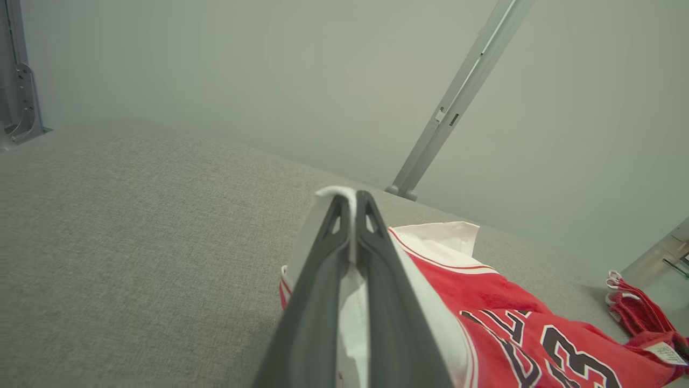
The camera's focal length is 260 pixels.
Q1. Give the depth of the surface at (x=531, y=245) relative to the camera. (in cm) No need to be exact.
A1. Estimated at 54 cm.

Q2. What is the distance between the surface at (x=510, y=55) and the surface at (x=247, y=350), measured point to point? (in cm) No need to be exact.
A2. Roughly 77 cm in a straight line.

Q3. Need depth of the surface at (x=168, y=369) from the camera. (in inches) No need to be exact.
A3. Its depth is about 6 in.

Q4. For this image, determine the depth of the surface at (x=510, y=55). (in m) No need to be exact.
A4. Roughly 0.62 m from the viewpoint.

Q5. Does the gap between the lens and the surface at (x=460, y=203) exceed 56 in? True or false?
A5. false

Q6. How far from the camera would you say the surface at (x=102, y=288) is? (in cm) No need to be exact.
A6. I'd say 18 cm.

